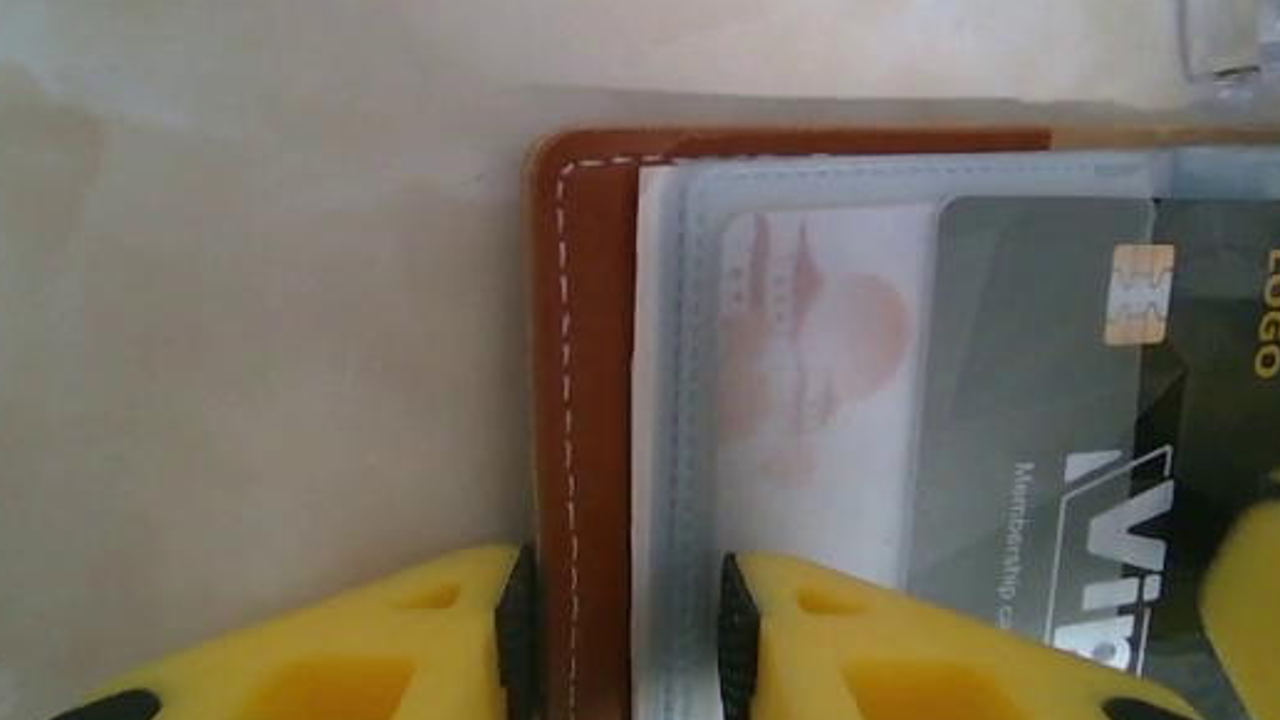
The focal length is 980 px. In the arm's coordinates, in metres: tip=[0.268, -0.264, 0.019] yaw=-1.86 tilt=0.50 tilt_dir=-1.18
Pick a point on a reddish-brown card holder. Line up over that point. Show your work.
Reddish-brown card holder: pixel (575, 382)
Going straight down, the gripper lands at: (630, 596)
Error right in the image ≈ -0.006 m
Error up in the image ≈ 0.022 m
Image right, in the arm's axes = (cos(yaw), sin(yaw)) = (cos(-1.86), sin(-1.86)) = (-0.285, -0.958)
Image up, in the arm's axes = (-sin(yaw), cos(yaw)) = (0.958, -0.285)
Move = error right · image right + error up · image up = -0.006 · (-0.285, -0.958) + 0.022 · (0.958, -0.285) = (0.023, -0.001) m
Goal = tip + move = (0.268, -0.264) + (0.023, -0.001) = (0.291, -0.265) m
Length of the move = √(0.023² + (-0.001)²) = 0.023 m
Lined up to begin with (within 0.02 m)? 0.023 ≥ 0.02, so no
